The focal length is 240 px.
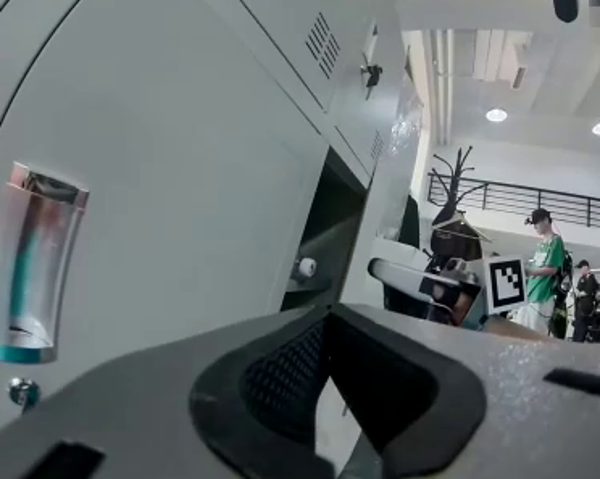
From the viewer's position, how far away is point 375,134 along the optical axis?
0.466 metres

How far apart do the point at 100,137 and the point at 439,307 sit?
341mm

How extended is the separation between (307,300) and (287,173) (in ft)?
1.276

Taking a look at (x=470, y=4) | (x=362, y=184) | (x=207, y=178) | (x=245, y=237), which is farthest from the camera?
(x=470, y=4)

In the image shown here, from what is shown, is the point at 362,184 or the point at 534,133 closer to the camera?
the point at 362,184

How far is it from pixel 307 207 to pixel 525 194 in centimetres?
729.6

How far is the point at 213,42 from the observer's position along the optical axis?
14.0 cm

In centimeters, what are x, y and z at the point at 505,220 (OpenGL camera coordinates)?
(523.0, 26.4, -504.5)

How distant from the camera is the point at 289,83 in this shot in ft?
0.719

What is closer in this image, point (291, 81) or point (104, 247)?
point (104, 247)

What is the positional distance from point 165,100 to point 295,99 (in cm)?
14.8

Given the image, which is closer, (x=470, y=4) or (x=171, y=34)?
(x=171, y=34)

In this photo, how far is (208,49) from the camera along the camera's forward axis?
14.0cm

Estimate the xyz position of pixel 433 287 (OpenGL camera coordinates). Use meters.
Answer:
(0.146, -0.059, -0.254)

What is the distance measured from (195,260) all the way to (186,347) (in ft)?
0.425

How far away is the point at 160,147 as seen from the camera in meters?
0.142

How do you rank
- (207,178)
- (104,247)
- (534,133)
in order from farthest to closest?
(534,133) → (207,178) → (104,247)

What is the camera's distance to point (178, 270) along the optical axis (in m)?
0.181

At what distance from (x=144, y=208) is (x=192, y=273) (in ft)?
0.219

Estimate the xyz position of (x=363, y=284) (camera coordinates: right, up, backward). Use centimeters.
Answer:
(13.7, -10.2, -52.9)

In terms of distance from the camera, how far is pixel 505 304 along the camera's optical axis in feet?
0.746

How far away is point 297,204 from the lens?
290mm

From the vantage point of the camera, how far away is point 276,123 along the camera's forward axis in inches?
8.78
